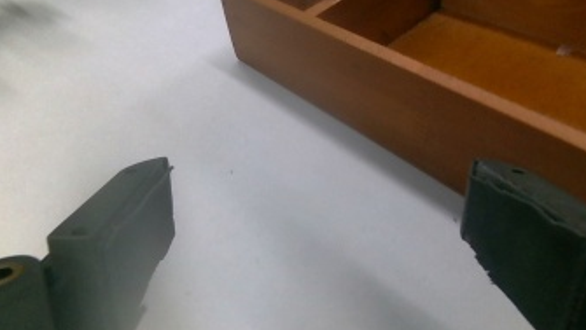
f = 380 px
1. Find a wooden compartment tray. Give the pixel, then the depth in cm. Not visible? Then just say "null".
[403, 91], 15.2 cm
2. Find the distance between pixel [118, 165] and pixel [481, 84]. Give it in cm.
19.8 cm
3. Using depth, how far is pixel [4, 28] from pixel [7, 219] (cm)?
21.8 cm
